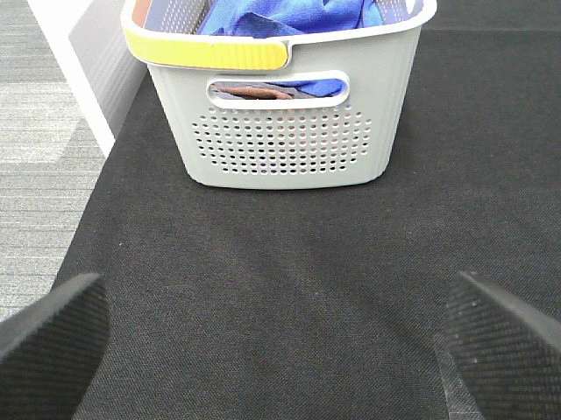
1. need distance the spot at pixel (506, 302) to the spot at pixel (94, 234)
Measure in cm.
Roughly 43.5 cm in a straight line.
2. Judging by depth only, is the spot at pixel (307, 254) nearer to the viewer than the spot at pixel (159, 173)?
Yes.
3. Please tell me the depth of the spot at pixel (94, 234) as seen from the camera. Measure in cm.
That's 45.8 cm.
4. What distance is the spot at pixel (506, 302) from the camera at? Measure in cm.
Close to 9.9 cm.
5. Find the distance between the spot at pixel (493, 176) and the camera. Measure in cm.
About 47.5 cm from the camera.
